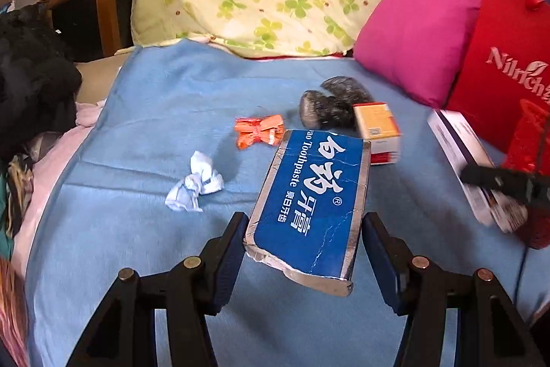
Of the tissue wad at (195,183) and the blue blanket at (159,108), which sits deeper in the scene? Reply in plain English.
Looks like the blue blanket.
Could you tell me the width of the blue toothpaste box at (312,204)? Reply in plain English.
2.1 in
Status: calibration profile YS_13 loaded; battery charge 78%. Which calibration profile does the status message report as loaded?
YS_13
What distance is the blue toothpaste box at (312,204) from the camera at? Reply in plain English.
I'd estimate 4.5 in.
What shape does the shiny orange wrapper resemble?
A bow
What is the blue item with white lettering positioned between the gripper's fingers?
A toothpaste box
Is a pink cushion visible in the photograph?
Yes, a pink cushion is visible.
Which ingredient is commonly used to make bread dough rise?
Yeast
